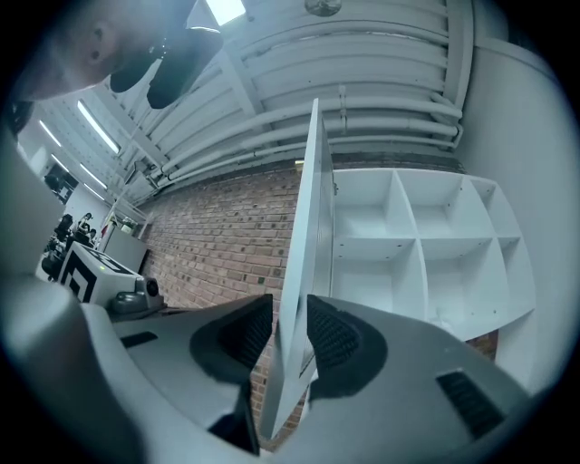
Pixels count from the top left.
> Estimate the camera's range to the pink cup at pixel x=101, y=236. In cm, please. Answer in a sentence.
There isn't a pink cup in this view.
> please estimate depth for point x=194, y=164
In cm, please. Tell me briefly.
Around 133.3 cm.
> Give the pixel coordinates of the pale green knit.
This photo doesn't show any pale green knit.
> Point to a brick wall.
x=218, y=236
